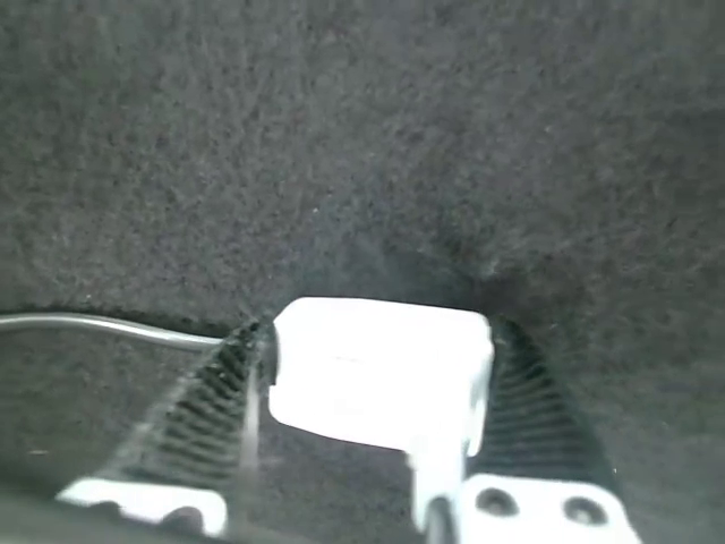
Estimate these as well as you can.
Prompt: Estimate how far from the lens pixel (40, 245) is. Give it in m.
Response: ~0.121 m

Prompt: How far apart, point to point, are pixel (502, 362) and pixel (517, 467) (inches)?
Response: ~1.1 in

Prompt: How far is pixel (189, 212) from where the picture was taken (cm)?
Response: ~11.4 cm

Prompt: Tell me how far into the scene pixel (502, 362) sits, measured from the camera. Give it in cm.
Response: ~10.6 cm

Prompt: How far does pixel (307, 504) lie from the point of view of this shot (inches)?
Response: ~6.3 in

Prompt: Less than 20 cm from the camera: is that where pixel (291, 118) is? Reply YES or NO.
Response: YES

